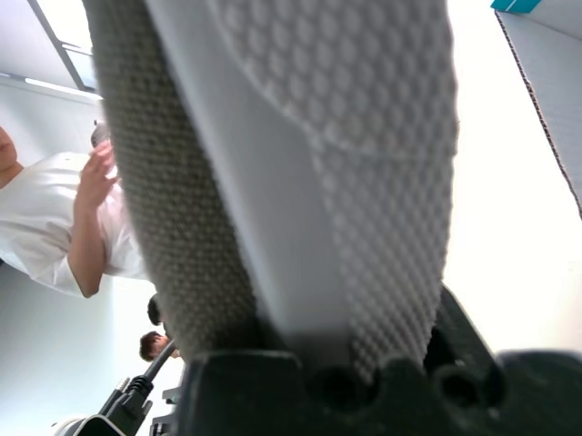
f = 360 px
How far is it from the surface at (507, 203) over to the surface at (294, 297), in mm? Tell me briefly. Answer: Somewhere around 219 mm.
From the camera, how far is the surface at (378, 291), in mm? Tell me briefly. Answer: It's roughly 67 mm from the lens.
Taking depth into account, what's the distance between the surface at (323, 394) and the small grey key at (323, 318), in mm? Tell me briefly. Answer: I'd need a view that shows the small grey key, and this one doesn't.
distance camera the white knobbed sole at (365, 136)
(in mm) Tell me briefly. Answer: The white knobbed sole at (365, 136) sits about 55 mm away.
